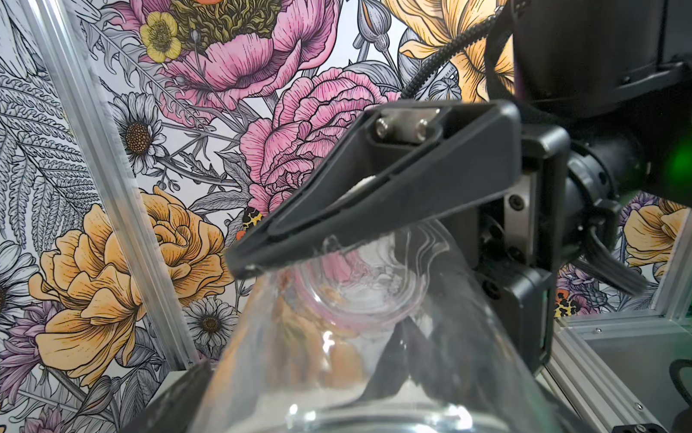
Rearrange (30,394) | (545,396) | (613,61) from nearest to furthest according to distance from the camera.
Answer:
(545,396) → (613,61) → (30,394)

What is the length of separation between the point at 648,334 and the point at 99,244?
3.325ft

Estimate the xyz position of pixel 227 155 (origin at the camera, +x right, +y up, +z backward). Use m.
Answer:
(-0.198, 0.096, -0.497)

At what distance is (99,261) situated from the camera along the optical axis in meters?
0.484

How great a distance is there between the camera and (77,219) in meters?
0.454

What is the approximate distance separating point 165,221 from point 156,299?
0.150 m

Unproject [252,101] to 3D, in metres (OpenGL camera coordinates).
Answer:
(-0.146, 0.170, -0.465)

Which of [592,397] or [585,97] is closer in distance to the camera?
[585,97]

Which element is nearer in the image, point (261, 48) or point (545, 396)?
point (545, 396)

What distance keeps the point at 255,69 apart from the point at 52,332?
440 millimetres

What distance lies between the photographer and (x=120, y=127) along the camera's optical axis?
1.596ft

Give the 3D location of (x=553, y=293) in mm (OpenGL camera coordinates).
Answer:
(81, -28, -109)

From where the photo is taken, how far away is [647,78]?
0.118 metres

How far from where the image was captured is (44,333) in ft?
1.298

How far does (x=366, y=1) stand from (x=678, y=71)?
39.2 centimetres

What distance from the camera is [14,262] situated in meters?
0.371

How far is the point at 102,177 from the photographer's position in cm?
48.3

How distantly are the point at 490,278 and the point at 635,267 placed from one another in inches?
28.51

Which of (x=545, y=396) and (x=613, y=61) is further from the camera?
(x=613, y=61)

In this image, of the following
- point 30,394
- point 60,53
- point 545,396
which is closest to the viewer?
point 545,396

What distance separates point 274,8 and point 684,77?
0.447m

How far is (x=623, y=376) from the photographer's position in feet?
1.570

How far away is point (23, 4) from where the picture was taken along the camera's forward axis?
1.302 feet
